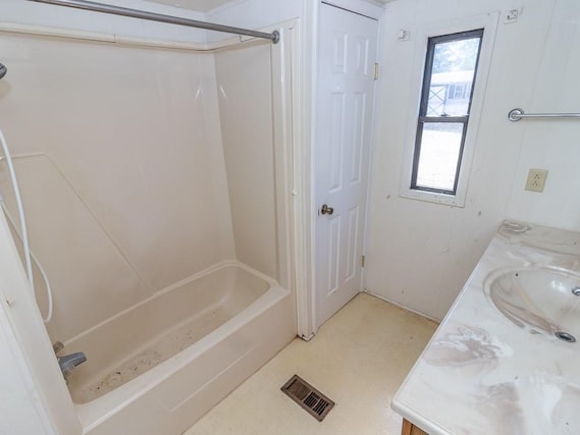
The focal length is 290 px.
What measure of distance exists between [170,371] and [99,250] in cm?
83

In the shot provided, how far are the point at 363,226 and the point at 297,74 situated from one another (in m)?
1.21

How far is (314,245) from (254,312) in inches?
20.9

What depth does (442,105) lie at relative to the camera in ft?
5.59

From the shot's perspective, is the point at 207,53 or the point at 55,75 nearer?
the point at 55,75

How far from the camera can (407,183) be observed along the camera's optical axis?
76.2 inches

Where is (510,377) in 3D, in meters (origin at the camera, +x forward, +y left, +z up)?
(0.71, -0.52, -0.38)

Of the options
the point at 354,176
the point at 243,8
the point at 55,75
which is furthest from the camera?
the point at 354,176

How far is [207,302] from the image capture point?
214 cm

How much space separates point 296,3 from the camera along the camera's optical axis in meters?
1.34

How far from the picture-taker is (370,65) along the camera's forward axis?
1.79 metres

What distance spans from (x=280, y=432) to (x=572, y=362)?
1215 millimetres

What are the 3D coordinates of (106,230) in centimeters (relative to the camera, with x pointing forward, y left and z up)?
(162, 107, -8)

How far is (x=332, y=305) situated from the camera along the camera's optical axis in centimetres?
214

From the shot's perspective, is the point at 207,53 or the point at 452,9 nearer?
the point at 452,9

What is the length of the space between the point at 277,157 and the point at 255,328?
3.26 ft

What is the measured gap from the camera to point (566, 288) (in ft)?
3.67

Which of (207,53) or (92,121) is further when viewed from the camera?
(207,53)

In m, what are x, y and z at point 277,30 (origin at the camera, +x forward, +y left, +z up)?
(1.42, 0.06, 0.93)

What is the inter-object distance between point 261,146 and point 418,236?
47.9 inches

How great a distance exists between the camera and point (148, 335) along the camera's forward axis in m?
1.83

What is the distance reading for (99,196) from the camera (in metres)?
1.56

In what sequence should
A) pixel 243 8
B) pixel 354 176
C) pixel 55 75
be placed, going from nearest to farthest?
pixel 55 75
pixel 243 8
pixel 354 176
